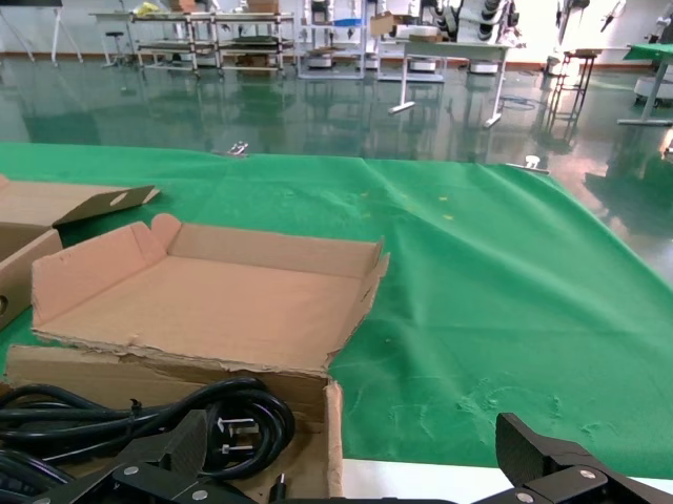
Pixel x=630, y=183 or pixel x=610, y=95: which one is farther away from the camera?
Answer:
Pixel x=610, y=95 is deeper.
Measure how far pixel x=610, y=95 and pixel x=177, y=237 are from each other. No need to be exact.
Answer:
Approximately 15ft.
Need depth of pixel x=503, y=107 from the camera. No need to be exact.
Answer:
About 11ft.
